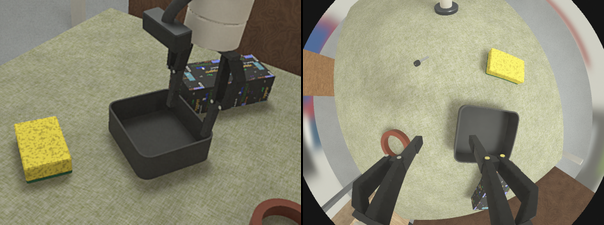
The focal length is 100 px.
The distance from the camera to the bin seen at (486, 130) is 27.1 cm.
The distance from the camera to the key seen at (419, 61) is 25.6 cm.
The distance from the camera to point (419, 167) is 28.3 cm.
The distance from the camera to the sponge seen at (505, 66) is 22.7 cm.
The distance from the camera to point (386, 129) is 27.3 cm.
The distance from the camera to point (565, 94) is 98.3 cm.
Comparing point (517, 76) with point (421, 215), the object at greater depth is point (421, 215).
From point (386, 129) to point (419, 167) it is 16.2 cm.
